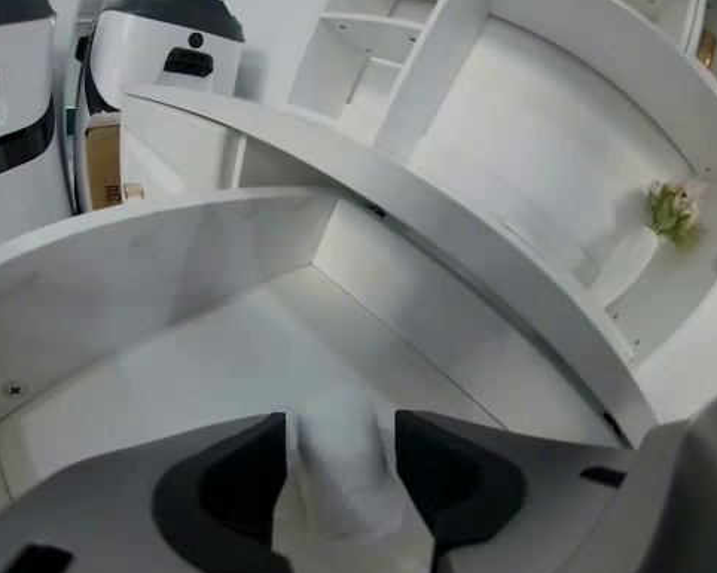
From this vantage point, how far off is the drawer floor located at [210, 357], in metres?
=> Approx. 0.116 metres
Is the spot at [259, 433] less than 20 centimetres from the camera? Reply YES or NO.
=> YES
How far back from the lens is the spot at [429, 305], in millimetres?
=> Approx. 183 millimetres
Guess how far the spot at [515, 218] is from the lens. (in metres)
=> Approx. 0.510 metres
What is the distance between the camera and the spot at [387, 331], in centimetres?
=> Approx. 20.4 centimetres
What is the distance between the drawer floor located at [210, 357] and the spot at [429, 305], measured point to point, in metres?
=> Approx. 0.165 metres
